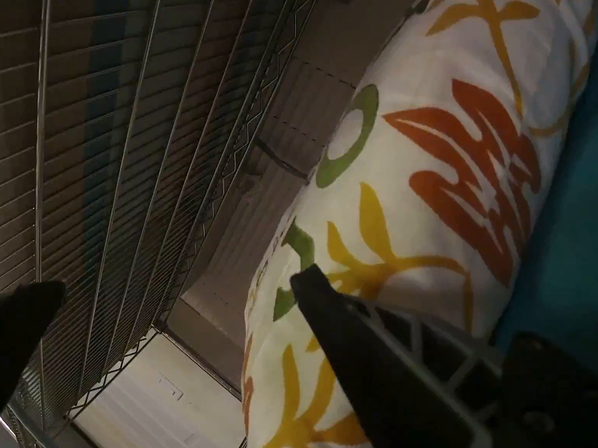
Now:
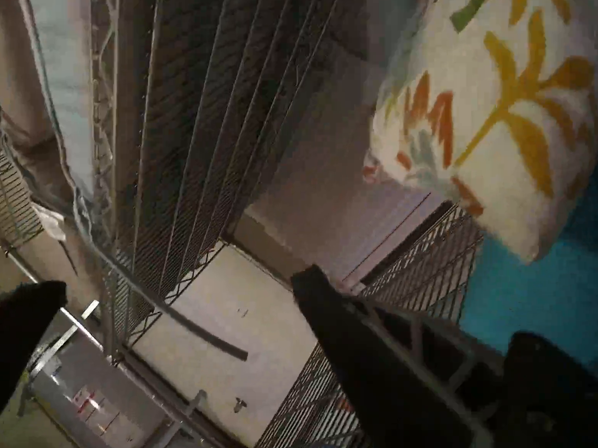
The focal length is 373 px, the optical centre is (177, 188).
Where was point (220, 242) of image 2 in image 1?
[152, 329]
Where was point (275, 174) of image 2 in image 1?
[210, 264]
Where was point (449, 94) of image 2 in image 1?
[249, 383]
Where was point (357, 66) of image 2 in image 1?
[284, 177]
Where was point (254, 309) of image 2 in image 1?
[190, 393]
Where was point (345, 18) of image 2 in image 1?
[274, 132]
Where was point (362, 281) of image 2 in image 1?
hidden
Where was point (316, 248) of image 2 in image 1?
hidden
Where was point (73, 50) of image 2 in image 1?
out of view
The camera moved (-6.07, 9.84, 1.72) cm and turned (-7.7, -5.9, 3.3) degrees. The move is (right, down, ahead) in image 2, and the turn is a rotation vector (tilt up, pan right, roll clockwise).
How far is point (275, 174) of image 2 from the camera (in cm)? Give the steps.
In image 1: (210, 264)
Lens distortion: small
Without the rotation = (210, 264) rotated by (7.7, 5.9, -3.3) degrees = (251, 210)
Disparity in y = 210 - 174 = 36 px
Pixels from centre = 210 - 188 = 22 px
Depth = (focal length * move down - pixels from centre * move ahead) / disparity = (373 * 9.84 - 22 * 1.72) / 36 = (3670.32 - 37.84) / 36 = 3632.48 / 36 = 100.9 cm
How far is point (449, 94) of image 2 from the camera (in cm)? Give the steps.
In image 1: (249, 383)
Lens distortion: too large to triangulate
Depth: about 14.2 cm
